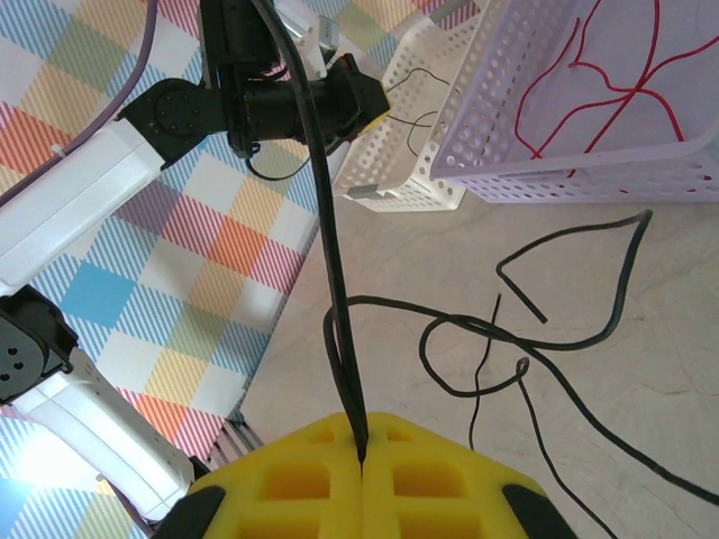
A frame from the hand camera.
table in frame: Yes
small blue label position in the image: Small blue label not visible
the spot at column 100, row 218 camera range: 38cm
